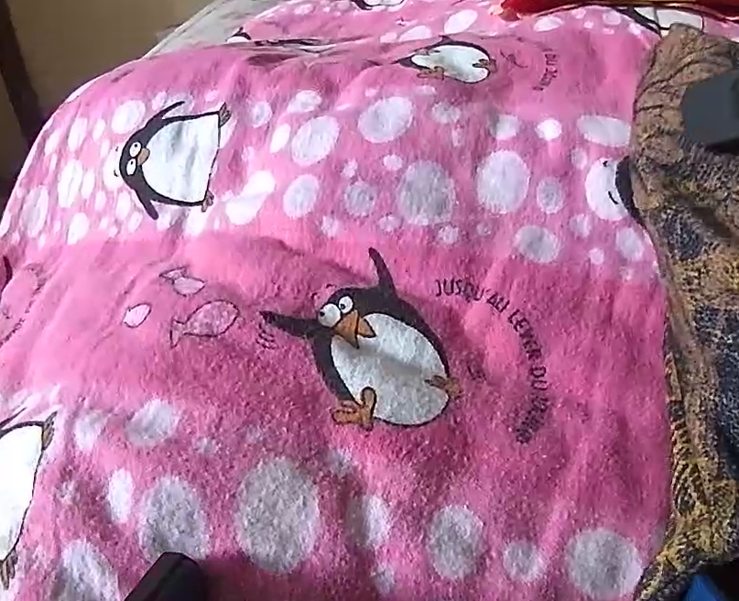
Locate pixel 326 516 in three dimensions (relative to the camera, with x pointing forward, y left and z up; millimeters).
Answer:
(111, 10, -44)

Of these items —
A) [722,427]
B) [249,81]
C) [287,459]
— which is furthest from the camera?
[249,81]

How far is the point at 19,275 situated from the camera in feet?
0.708

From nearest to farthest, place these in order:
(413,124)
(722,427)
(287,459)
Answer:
(722,427) < (287,459) < (413,124)

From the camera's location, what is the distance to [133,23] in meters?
1.172

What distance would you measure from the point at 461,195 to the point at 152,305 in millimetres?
98

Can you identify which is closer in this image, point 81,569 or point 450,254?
point 81,569

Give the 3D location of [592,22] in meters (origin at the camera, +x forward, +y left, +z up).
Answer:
(0.220, -0.095, 0.131)

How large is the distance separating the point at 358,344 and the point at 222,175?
9.6 centimetres

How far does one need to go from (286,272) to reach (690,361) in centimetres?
10.8

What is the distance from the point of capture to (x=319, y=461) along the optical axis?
0.392 feet

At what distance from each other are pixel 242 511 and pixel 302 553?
0.052 ft

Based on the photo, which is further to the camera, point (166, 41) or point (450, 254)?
point (166, 41)

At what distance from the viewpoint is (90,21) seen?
1.163 m

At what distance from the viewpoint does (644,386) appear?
0.437 ft

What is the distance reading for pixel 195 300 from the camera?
0.511ft

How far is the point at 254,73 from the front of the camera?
0.700 ft

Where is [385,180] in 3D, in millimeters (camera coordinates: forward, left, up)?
(174, -4, 38)

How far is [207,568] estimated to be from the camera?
0.340 ft

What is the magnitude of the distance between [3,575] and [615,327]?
172 millimetres

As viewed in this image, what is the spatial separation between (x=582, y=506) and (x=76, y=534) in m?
0.116

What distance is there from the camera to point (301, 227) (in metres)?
0.173

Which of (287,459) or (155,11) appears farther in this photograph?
(155,11)
